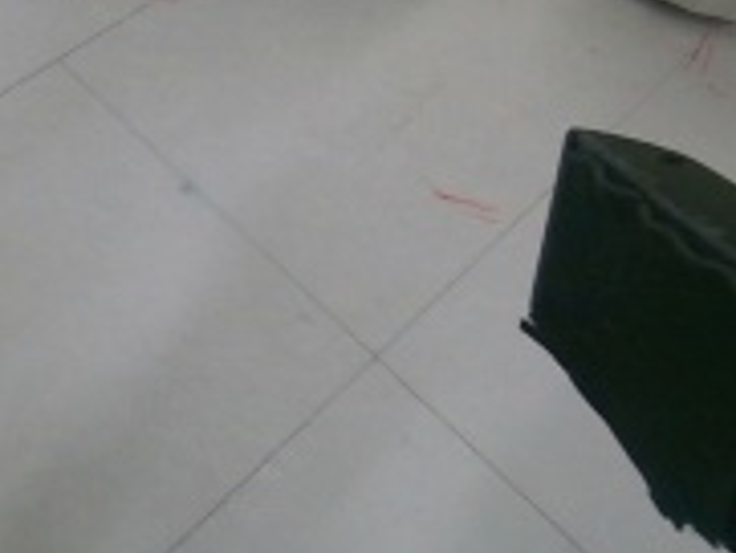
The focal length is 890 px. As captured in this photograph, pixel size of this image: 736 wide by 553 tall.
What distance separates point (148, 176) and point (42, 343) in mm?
42

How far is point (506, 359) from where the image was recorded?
175 mm

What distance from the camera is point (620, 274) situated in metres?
0.097

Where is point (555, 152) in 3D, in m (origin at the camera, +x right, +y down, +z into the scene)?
(0.039, -0.027, 0.205)

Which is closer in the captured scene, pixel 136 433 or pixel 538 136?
pixel 136 433

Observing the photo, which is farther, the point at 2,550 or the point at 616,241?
the point at 2,550

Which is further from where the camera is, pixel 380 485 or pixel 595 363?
pixel 380 485

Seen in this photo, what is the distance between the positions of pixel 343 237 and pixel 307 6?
6.3 centimetres

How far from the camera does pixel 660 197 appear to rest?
0.092 m

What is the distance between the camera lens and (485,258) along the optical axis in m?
0.186

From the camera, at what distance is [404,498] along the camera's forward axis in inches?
6.16

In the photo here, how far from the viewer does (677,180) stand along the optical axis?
96mm

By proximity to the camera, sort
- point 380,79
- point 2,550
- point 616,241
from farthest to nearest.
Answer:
point 380,79 > point 2,550 > point 616,241

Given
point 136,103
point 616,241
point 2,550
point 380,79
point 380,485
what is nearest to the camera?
point 616,241

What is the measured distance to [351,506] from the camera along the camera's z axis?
0.153m

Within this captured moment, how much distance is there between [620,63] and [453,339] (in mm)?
89

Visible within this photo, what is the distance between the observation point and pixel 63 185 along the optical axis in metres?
0.167

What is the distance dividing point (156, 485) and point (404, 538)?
42 mm

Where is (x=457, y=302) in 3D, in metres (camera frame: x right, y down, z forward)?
(0.016, 0.005, 0.179)

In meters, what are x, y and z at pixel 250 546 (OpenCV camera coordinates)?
(-0.019, 0.044, 0.145)

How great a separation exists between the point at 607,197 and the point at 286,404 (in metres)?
0.078

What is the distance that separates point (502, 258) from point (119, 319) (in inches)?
3.05

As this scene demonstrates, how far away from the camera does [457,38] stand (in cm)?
21.5
